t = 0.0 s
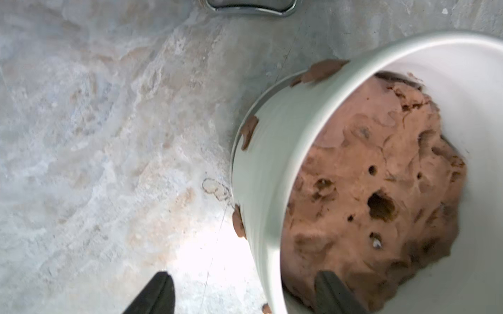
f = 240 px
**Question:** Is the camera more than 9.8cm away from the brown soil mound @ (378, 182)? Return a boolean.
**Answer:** true

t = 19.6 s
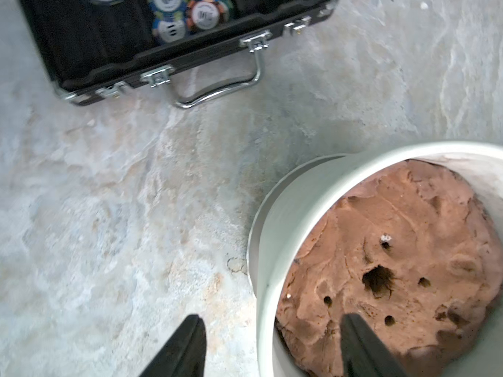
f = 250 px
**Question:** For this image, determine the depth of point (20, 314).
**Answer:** 30.4cm

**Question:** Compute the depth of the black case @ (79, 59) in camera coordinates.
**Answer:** 26.8cm

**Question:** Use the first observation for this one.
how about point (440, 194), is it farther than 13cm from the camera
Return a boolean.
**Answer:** true

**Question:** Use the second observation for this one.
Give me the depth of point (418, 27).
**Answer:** 27.5cm

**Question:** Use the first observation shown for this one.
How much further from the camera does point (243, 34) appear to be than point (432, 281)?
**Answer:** 5.4cm

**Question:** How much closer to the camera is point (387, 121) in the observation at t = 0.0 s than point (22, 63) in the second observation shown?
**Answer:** 10.6cm

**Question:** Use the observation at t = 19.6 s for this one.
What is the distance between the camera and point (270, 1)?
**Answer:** 25.6cm

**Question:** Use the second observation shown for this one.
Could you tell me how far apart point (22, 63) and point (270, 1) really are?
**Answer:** 27.3cm

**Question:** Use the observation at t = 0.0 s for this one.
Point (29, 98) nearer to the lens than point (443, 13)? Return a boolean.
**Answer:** true

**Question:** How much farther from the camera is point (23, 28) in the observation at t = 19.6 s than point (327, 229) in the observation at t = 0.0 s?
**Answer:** 10.3cm

